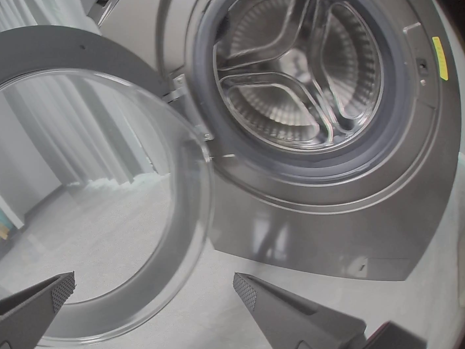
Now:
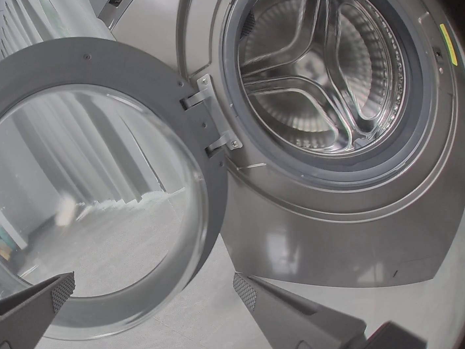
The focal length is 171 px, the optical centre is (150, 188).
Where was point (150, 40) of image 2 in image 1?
[133, 40]
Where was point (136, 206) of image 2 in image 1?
[129, 188]
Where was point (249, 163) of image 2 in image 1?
[222, 154]
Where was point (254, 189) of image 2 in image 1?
[225, 177]
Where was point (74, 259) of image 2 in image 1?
[70, 238]
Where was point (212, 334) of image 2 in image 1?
[191, 304]
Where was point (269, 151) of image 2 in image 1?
[242, 145]
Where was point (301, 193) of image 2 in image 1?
[266, 183]
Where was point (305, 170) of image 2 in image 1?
[269, 163]
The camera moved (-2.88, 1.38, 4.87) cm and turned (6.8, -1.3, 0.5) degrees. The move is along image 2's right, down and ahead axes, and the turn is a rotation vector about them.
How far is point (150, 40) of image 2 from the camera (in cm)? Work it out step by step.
Same point in image 1: (133, 40)
Lens distortion: too large to triangulate
Depth by eye: about 24.2 cm
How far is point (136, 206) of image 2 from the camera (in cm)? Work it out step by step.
Same point in image 1: (129, 188)
Lens distortion: small
Without the rotation = (129, 188) rotated by (-6.8, 1.3, -0.5) degrees = (133, 209)
Disparity in x = 133 - 136 = -3 px, too small to triangulate
Depth by eye: about 147.6 cm
